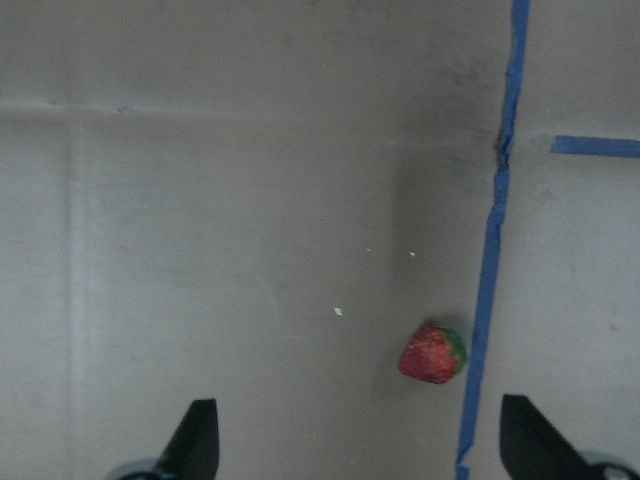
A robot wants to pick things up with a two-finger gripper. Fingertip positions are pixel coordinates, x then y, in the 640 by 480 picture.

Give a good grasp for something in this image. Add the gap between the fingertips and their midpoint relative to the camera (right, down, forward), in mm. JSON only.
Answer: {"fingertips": [[433, 393], [437, 306]], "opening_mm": 56, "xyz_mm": [69, 66, 280]}

